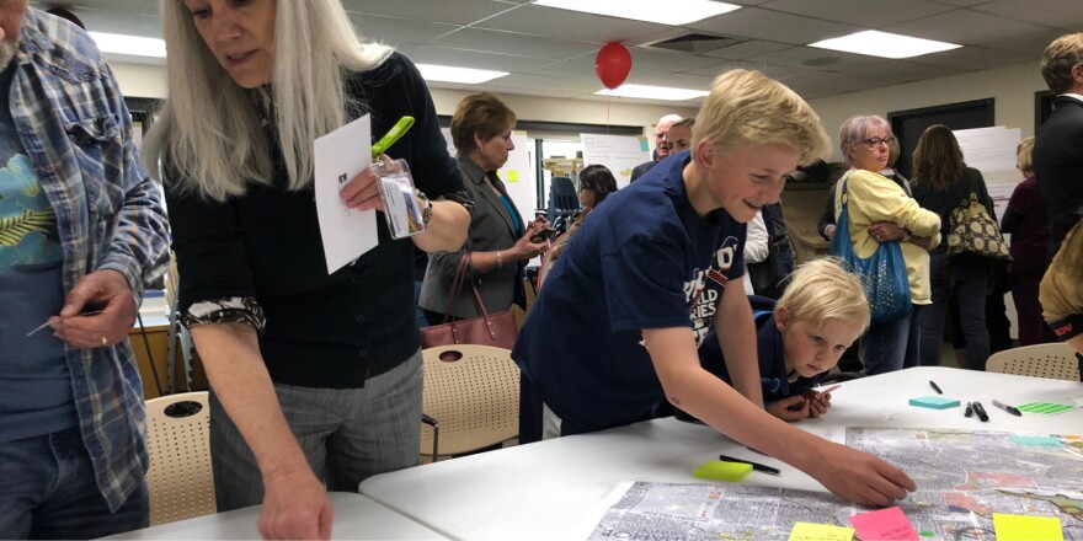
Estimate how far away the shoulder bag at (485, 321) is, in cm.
243.6
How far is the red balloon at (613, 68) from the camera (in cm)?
613.3
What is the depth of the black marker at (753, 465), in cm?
120.4
